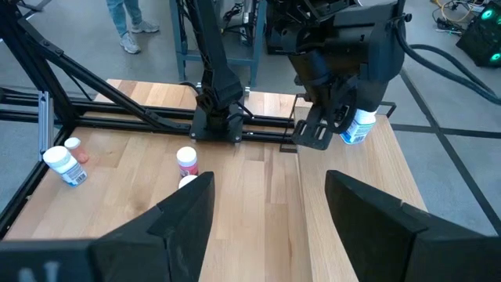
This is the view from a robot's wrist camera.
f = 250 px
- object length the white bottle at [59, 160]: 8.9 centimeters
